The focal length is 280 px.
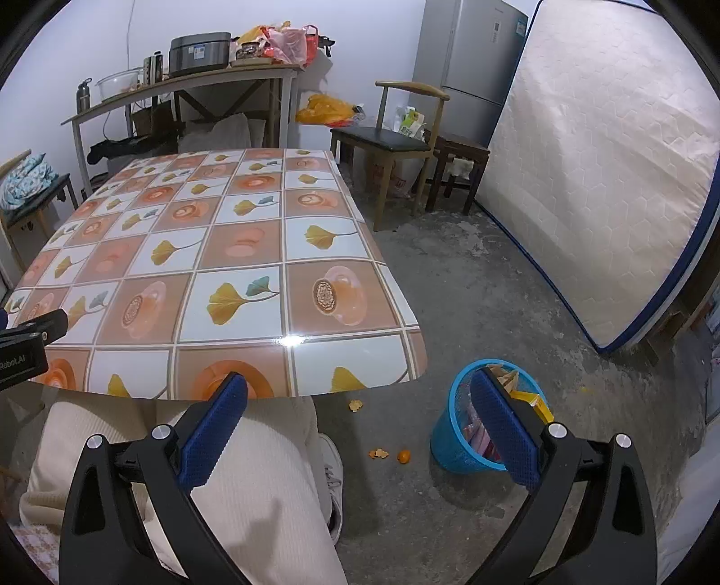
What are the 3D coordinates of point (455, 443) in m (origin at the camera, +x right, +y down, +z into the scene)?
(0.181, 0.270, 0.437)

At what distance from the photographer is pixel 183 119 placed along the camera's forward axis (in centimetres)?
153.0

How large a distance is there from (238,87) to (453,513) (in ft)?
7.830

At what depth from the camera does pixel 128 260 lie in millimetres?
256

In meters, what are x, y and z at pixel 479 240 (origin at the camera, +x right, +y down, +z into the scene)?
(0.657, -0.302, 1.372)

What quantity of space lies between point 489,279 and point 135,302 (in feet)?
4.032

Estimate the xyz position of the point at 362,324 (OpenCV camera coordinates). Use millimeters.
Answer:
(5, 24, 238)

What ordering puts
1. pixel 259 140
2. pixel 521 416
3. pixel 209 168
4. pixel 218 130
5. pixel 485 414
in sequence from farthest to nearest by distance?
pixel 259 140 > pixel 218 130 > pixel 209 168 > pixel 485 414 > pixel 521 416

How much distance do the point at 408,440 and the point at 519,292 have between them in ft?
2.823

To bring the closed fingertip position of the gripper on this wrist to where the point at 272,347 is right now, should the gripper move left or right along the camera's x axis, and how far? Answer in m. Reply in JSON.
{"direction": "left", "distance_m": 0.068}

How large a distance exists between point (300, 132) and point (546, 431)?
1.958 metres

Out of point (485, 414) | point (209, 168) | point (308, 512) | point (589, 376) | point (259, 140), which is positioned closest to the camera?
point (485, 414)

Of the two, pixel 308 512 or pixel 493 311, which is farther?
pixel 493 311

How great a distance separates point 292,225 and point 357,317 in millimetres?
165

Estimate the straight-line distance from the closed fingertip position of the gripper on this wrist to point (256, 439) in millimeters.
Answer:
135

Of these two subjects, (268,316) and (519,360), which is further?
(519,360)

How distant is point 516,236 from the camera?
1.400m

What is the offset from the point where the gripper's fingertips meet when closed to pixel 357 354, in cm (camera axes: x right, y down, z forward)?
(-0.1, 1.0, 9.0)

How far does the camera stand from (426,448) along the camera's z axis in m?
0.599

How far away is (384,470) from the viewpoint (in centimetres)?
55.3

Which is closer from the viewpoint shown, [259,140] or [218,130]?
[218,130]

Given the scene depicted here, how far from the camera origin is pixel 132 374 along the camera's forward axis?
16.6cm

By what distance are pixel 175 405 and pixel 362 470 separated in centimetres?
51.1

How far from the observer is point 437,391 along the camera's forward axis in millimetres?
720

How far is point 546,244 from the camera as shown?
1184 mm

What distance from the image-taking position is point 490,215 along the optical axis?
1.614 meters

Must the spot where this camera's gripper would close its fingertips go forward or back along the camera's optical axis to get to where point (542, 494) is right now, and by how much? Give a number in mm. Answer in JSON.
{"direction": "back", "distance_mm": 88}
